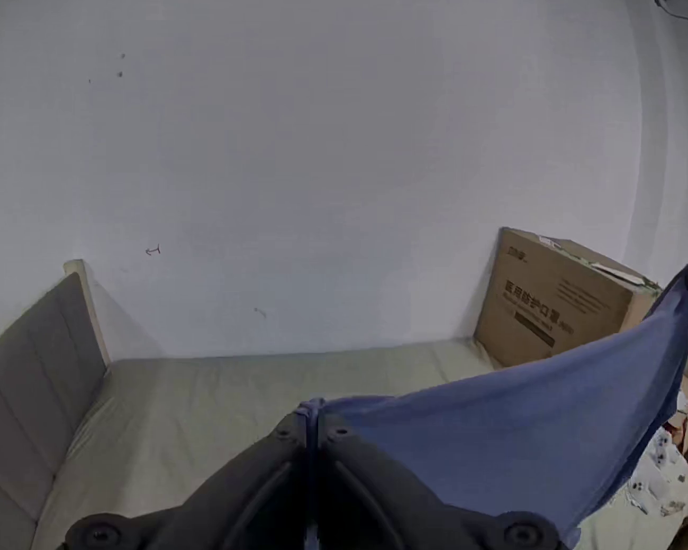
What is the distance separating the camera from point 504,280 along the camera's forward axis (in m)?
1.129

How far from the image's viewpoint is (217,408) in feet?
2.453

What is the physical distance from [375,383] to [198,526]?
953 millimetres

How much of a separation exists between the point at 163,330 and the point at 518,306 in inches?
51.33

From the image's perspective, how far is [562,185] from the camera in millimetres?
1143

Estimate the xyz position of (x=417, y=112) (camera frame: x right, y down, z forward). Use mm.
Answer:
(245, -522, 869)

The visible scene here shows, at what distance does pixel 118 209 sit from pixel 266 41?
2.162 ft

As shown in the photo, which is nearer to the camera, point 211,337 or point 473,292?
point 211,337

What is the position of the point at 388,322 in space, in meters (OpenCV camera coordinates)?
(0.172, 0.181, 1.133)

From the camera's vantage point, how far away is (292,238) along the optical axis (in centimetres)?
91.4

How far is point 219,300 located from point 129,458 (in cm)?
55.6

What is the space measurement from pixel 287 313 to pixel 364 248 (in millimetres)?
338

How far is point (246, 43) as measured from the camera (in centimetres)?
66.0

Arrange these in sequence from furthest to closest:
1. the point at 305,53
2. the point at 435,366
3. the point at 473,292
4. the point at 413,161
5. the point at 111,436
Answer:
the point at 473,292
the point at 435,366
the point at 413,161
the point at 305,53
the point at 111,436

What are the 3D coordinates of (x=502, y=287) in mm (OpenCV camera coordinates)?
(655, 44, 1142)

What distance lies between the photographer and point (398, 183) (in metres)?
0.943

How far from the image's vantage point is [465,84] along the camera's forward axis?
86.7 centimetres

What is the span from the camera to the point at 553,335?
0.870 metres

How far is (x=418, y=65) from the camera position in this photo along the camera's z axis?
0.808m

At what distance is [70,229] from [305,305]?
2.758ft

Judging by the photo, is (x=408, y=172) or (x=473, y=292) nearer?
(x=408, y=172)

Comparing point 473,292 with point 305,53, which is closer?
point 305,53

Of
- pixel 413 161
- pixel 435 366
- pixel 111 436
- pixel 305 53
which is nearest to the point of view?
pixel 111 436
